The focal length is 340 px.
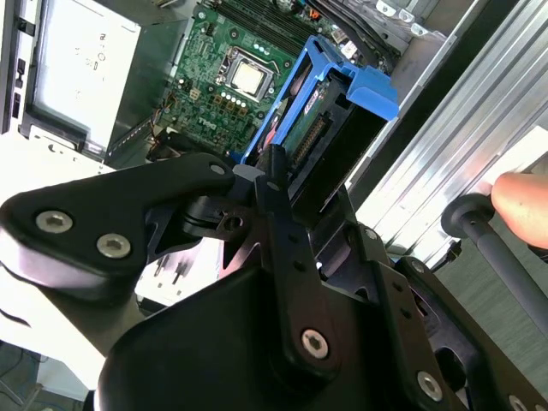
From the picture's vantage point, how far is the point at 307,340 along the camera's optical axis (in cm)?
6.6

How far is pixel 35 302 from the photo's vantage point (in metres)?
0.07

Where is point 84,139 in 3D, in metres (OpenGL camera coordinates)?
(-0.193, 0.066, -0.343)

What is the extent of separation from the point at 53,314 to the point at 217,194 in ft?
0.18

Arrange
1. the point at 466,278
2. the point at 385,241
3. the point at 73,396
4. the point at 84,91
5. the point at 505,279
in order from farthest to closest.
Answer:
the point at 73,396 > the point at 466,278 > the point at 385,241 > the point at 505,279 > the point at 84,91

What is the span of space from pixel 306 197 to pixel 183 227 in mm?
56

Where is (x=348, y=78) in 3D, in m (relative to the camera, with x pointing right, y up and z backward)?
(0.029, 0.049, -0.133)

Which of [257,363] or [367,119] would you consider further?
[367,119]

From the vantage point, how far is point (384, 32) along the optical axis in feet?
1.35

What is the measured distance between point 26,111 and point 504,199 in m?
0.59

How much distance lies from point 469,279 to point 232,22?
1.78m

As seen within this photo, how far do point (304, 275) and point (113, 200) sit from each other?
0.05m

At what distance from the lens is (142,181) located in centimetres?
9.0

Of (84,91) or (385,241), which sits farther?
(385,241)

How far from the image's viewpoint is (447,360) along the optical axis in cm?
10.1

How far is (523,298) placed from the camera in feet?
1.50

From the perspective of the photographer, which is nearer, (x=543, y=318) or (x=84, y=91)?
(x=84, y=91)

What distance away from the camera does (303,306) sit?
0.07 meters

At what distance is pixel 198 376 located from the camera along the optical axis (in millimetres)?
58

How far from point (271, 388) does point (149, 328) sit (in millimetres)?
25

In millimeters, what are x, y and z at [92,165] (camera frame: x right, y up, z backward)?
(-185, 39, -343)

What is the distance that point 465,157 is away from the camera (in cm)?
49.6

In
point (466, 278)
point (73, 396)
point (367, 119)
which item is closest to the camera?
point (367, 119)
